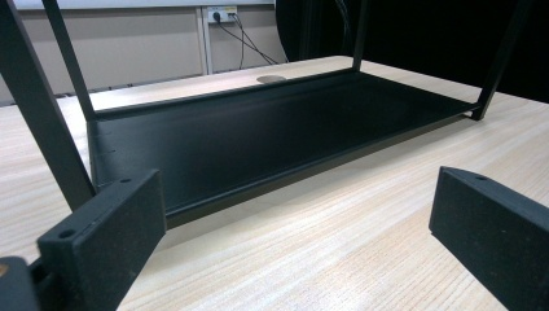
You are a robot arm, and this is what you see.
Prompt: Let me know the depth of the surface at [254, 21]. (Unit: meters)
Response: 1.479 m

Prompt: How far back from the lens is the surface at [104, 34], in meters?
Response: 1.195 m

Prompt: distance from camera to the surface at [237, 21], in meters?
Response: 1.420 m

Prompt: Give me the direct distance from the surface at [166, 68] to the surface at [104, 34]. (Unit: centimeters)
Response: 28.0 cm

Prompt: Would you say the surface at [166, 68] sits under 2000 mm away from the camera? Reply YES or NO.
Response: YES

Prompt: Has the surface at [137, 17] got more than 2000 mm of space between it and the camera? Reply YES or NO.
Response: NO

